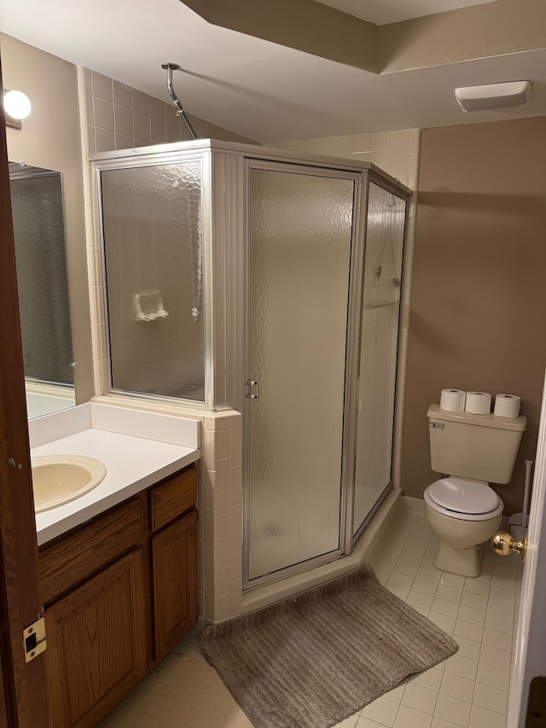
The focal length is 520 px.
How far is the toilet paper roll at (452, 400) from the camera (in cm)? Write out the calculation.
Edge pixels: (440, 400), (465, 400)
Real size ≈ 13.9 cm
Apparent size = 465 - 440 = 25 px
Depth = focal length * real size / apparent size = 520 * 13.9 / 25 = 289.1 cm
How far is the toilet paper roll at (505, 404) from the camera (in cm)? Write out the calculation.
Edge pixels: (493, 406), (521, 406)
Real size ≈ 14.2 cm
Apparent size = 521 - 493 = 28 px
Depth = focal length * real size / apparent size = 520 * 14.2 / 28 = 263.7 cm
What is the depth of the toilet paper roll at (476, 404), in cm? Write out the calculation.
Edge pixels: (465, 403), (491, 403)
Real size ≈ 14.0 cm
Apparent size = 491 - 465 = 26 px
Depth = focal length * real size / apparent size = 520 * 14.0 / 26 = 280.0 cm
